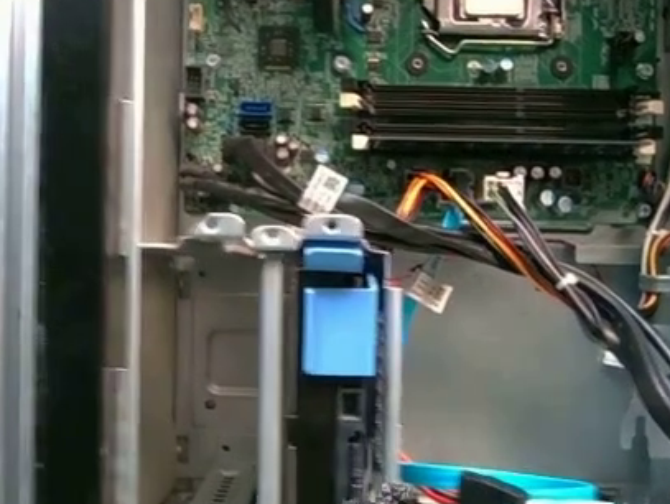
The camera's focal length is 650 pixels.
- The point at (634, 43) — depth? A rough figure will do. Don't use digits.
- Thirty-three centimetres.
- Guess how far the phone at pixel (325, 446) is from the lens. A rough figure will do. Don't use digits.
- No phone in view.
